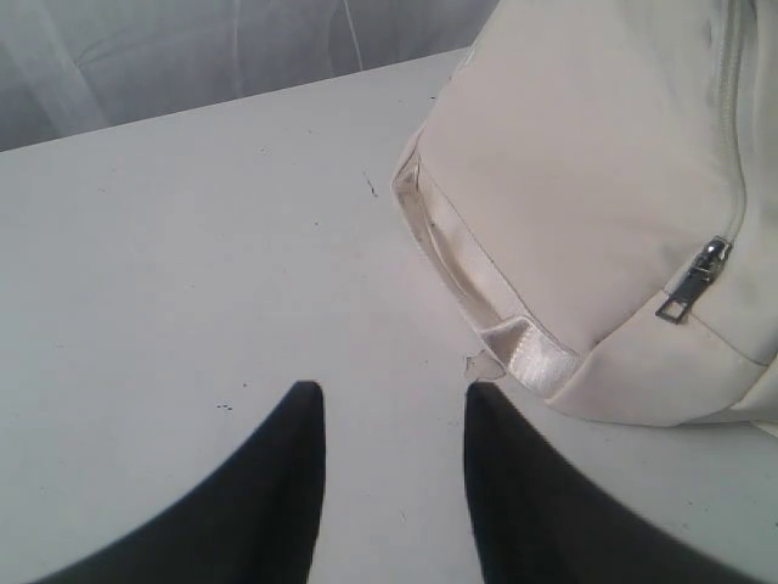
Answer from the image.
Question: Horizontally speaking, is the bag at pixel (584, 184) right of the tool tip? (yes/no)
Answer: yes

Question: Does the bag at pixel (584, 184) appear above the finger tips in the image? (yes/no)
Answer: yes

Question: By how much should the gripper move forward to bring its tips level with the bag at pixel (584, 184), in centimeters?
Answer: 18.2 cm

